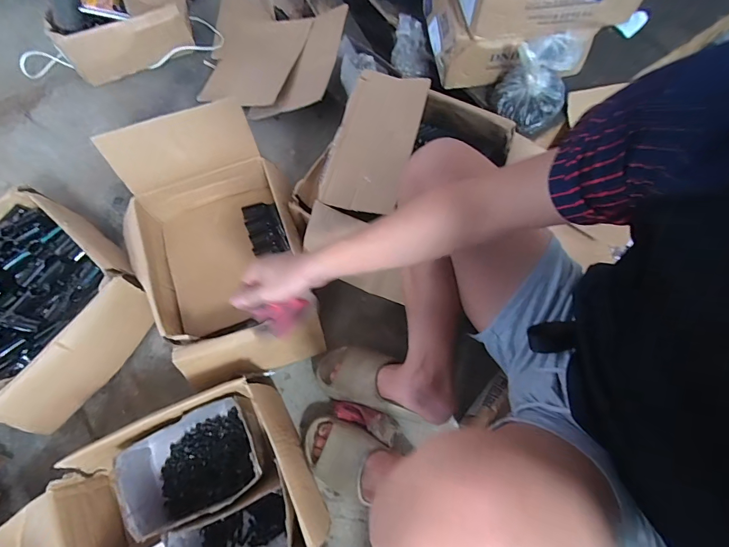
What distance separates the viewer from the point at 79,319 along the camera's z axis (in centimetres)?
67.7

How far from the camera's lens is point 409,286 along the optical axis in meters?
0.59

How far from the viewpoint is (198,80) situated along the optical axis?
106.0cm

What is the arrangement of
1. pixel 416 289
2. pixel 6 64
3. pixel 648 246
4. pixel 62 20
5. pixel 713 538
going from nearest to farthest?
pixel 713 538, pixel 648 246, pixel 416 289, pixel 62 20, pixel 6 64

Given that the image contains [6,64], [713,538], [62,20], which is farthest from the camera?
[6,64]

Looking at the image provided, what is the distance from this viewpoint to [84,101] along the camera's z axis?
1008 millimetres

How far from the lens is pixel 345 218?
66.4 centimetres

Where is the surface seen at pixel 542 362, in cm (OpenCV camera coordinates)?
(23.6, 11.8, 49.5)

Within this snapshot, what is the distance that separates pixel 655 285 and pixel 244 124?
2.306ft

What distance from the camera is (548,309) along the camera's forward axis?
0.53 m

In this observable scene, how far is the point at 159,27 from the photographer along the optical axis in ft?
3.27

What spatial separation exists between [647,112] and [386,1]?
90.5cm

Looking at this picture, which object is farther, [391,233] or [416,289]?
[416,289]

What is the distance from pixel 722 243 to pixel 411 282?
356 mm

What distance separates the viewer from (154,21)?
0.99 meters

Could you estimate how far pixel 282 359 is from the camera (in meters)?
0.73

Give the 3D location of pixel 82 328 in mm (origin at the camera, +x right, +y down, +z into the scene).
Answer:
(-517, 101, 683)

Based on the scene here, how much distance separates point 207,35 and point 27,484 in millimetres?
1239

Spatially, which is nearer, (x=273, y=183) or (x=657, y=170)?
(x=657, y=170)

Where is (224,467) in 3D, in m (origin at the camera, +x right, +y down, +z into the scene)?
(-0.252, 0.350, 0.672)

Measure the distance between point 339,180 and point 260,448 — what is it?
48.8 centimetres

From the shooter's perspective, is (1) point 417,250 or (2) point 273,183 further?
(2) point 273,183

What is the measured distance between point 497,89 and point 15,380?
3.432ft
